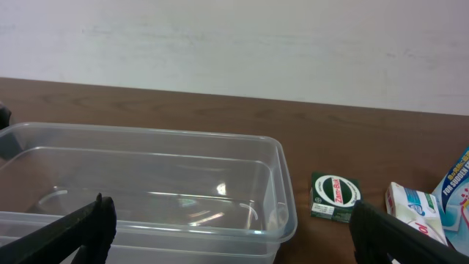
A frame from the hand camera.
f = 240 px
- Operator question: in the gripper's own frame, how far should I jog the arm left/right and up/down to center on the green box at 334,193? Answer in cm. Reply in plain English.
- The alignment correction needed for the green box at 334,193 in gripper coordinates is 12.8 cm to the right and 12.5 cm down.
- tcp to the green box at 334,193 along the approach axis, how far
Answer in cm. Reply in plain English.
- Moving straight along its axis, the tool tip reaches the level of the green box at 334,193 after 16.9 cm.
